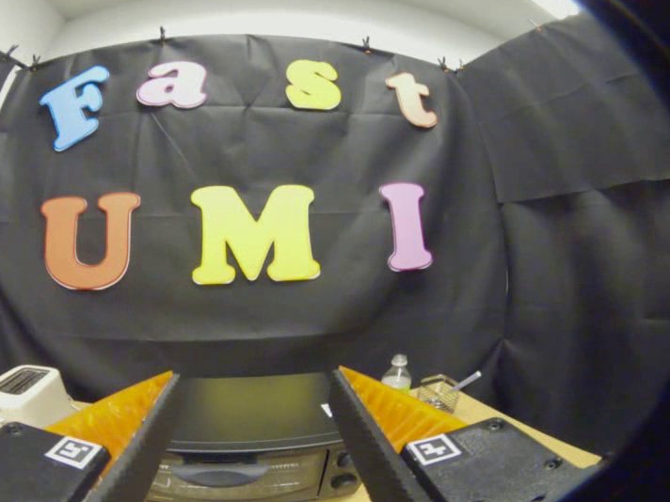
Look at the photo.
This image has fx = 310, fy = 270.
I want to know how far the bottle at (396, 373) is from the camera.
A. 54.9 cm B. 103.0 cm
A
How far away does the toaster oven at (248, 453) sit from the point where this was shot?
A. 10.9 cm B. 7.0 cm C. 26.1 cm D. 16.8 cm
C
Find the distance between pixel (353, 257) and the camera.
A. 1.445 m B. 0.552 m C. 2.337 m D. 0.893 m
D
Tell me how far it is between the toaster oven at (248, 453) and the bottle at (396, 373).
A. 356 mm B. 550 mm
A
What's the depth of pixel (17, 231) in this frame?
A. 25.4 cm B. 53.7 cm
B
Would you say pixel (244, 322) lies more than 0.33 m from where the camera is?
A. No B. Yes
B
